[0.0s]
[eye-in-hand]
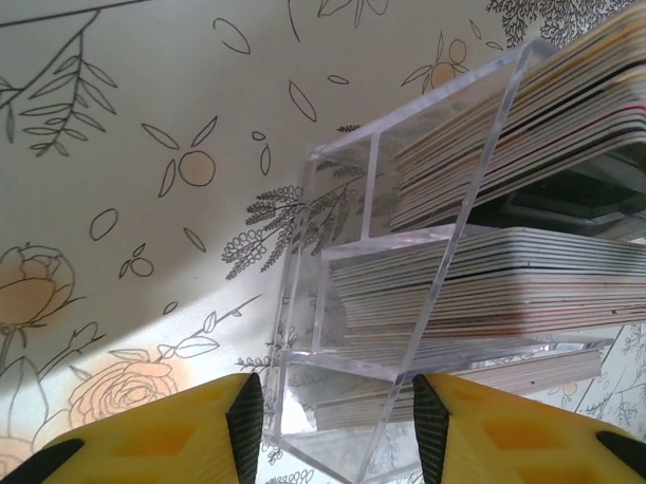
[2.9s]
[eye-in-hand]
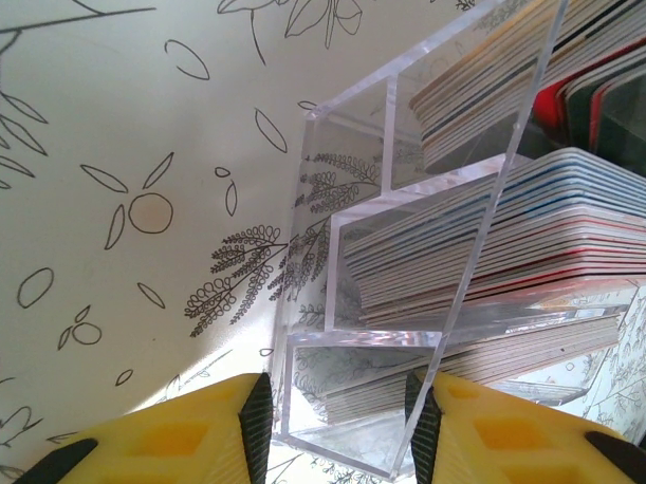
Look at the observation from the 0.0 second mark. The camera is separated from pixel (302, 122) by 0.117 meters.
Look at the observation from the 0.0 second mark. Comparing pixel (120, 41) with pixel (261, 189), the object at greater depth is pixel (261, 189).
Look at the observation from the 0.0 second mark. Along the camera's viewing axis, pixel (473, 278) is 0.078 meters out.
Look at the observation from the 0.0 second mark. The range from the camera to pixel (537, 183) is 0.073 meters.
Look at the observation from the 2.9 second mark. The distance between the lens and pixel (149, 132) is 0.087 meters.
